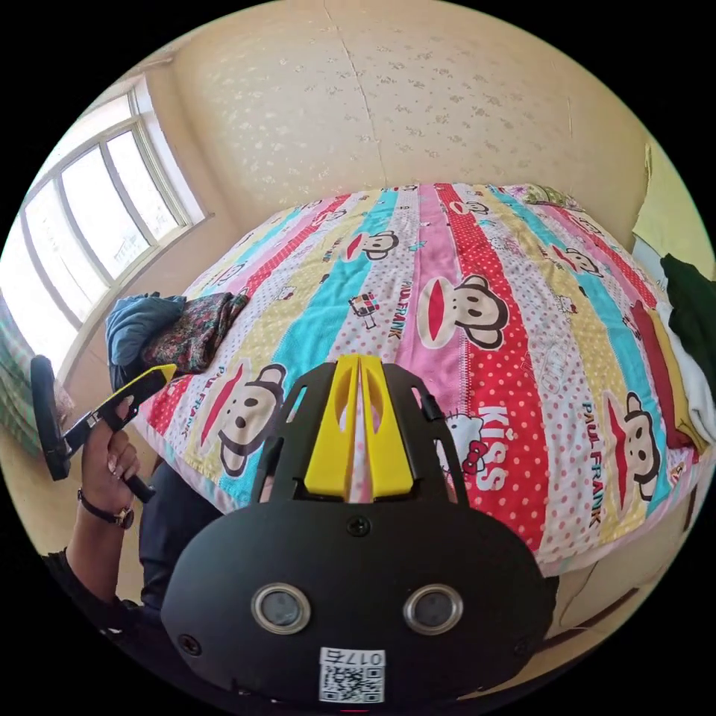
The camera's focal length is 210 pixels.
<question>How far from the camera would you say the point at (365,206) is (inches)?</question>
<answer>Around 33.0 inches.</answer>
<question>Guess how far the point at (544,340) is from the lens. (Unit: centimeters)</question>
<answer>The camera is 25.7 centimeters from the point at (544,340).</answer>
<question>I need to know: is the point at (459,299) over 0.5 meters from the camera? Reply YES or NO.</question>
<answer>NO.</answer>
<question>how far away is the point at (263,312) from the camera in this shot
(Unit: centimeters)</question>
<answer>That's 45.6 centimeters.</answer>
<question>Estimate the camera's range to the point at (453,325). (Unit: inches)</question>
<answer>The depth is 12.7 inches.</answer>
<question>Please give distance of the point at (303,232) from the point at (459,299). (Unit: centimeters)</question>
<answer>About 77.6 centimeters, straight-line.</answer>
